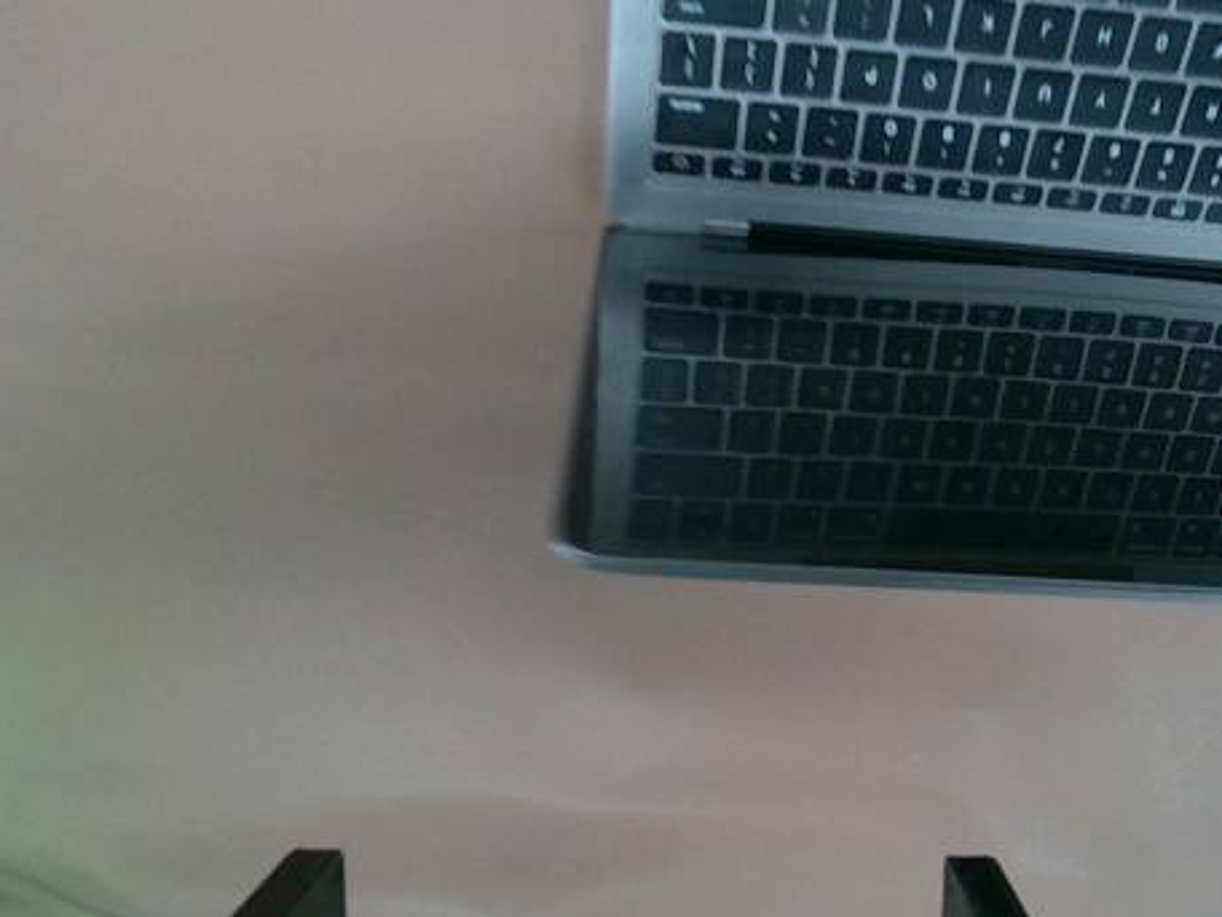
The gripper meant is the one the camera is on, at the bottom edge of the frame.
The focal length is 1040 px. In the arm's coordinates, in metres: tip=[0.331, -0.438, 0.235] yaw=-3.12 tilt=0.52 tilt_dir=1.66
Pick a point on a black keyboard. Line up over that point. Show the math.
Black keyboard: at (904, 17)
Going straight down, the gripper lands at: (650, 277)
Error right in the picture ≈ 0.082 m
Error up in the picture ≈ 0.082 m
Picture right, in the arm's axes = (cos(yaw), sin(yaw)) = (cos(-3.12), sin(-3.12)) = (-1.000, -0.022)
Picture up, in the arm's axes = (-sin(yaw), cos(yaw)) = (0.022, -1.000)
Move = error right · picture right + error up · picture up = 0.082 · (-1.000, -0.022) + 0.082 · (0.022, -1.000) = (-0.080, -0.084) m
Target = tip + move = (0.331, -0.438) + (-0.080, -0.084) = (0.251, -0.522) m
Length of the move = √((-0.080)² + (-0.084)²) = 0.116 m
Lined up before the move (within 0.02 m)? 0.116 ≥ 0.02, so no
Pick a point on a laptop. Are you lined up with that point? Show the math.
Laptop: at (1054, 164)
Going straight down, the gripper lands at: (650, 277)
Error right in the picture ≈ 0.136 m
Error up in the picture ≈ 0.035 m
Picture right, in the arm's axes = (cos(yaw), sin(yaw)) = (cos(-3.12), sin(-3.12)) = (-1.000, -0.022)
Picture up, in the arm's axes = (-sin(yaw), cos(yaw)) = (0.022, -1.000)
Move = error right · picture right + error up · picture up = 0.136 · (-1.000, -0.022) + 0.035 · (0.022, -1.000) = (-0.135, -0.038) m
Target = tip + move = (0.331, -0.438) + (-0.135, -0.038) = (0.196, -0.476) m
Length of the move = √((-0.135)² + (-0.038)²) = 0.140 m
Lined up (within 0.02 m)? 0.140 ≥ 0.02, so no
